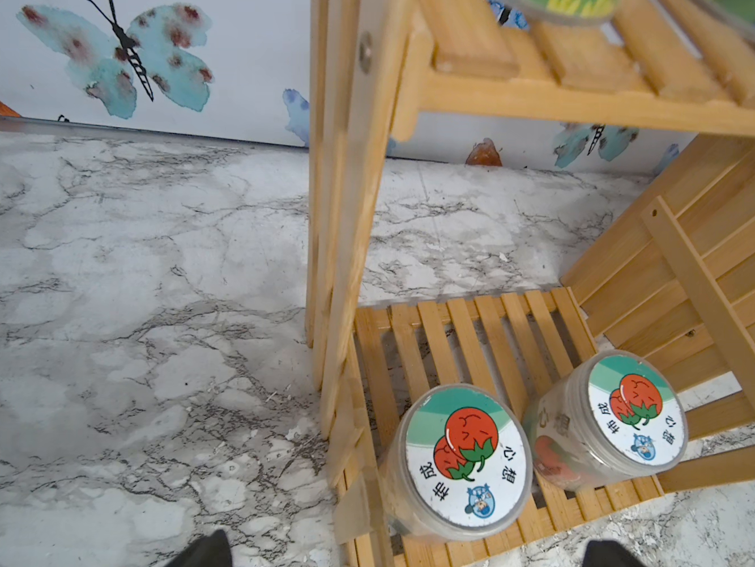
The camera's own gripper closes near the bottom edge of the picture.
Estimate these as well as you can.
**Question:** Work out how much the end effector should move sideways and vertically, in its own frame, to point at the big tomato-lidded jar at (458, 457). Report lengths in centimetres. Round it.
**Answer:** right 3 cm and down 7 cm

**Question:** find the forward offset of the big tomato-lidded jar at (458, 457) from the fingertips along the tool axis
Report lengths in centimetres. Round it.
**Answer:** 10 cm

